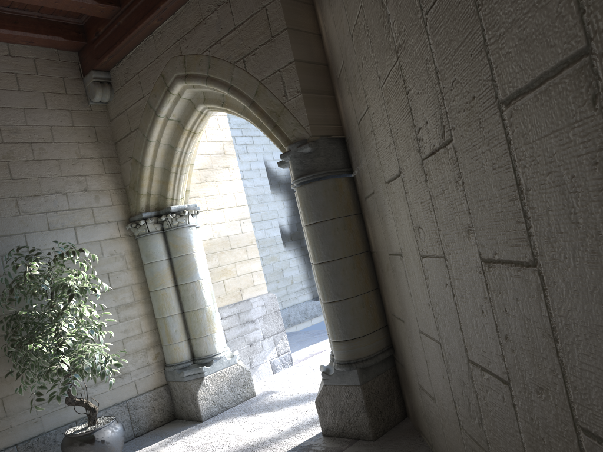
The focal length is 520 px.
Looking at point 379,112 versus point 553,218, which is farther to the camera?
point 379,112

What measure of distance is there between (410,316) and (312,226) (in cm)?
84

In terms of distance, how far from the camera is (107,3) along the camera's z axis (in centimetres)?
370

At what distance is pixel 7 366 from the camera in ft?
11.7

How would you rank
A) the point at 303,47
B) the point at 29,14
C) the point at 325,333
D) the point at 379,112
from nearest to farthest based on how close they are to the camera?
the point at 379,112, the point at 303,47, the point at 29,14, the point at 325,333

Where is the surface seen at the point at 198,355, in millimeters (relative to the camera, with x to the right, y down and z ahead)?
(-849, 872, 4309)

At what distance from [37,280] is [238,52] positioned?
1.88 meters

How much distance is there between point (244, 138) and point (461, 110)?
7.08 metres

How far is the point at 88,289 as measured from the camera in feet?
11.0

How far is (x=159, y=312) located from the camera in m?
4.30

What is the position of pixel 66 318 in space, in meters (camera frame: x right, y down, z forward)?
(-1.65, 0.48, 3.66)

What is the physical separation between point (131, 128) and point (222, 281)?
1.63 m

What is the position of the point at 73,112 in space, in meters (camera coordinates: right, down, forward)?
(-1.83, -1.11, 4.20)

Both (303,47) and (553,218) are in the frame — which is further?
(303,47)

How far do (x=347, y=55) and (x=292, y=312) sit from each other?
6026 millimetres

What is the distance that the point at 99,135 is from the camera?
14.2 ft

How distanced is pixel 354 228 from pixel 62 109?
2.64 metres

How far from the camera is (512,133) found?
1.06 m

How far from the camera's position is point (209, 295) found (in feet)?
14.4

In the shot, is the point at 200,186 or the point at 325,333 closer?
the point at 200,186

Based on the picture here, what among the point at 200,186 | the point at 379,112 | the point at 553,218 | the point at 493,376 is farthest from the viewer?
the point at 200,186

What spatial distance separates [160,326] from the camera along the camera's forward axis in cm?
432

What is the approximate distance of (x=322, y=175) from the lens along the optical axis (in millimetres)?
2983
